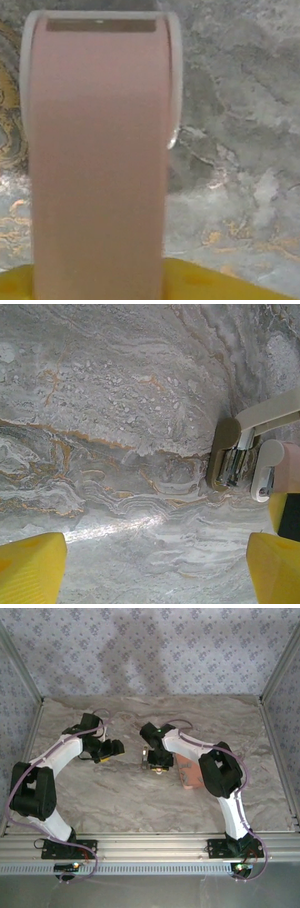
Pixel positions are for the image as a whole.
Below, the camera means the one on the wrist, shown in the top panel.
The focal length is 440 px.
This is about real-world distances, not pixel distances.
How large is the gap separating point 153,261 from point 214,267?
0.055 m

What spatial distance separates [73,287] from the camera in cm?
7.3

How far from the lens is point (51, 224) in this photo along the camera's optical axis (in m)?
0.069

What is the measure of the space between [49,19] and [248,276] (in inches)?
3.55

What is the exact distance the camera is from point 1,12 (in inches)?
3.44

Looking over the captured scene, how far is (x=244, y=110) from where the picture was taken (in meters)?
0.102

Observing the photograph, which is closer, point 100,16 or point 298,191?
point 100,16

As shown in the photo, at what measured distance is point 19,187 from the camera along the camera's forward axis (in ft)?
0.356

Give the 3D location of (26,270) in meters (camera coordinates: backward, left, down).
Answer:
(-0.084, 0.024, 0.024)

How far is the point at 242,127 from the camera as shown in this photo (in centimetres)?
10.4

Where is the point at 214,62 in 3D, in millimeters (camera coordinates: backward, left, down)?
(-96, -14, -19)

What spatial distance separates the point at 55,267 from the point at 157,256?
1.7 centimetres

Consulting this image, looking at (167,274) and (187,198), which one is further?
(187,198)

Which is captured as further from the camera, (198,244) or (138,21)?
(198,244)

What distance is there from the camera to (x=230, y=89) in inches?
3.91

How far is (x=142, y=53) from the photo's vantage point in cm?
6.8
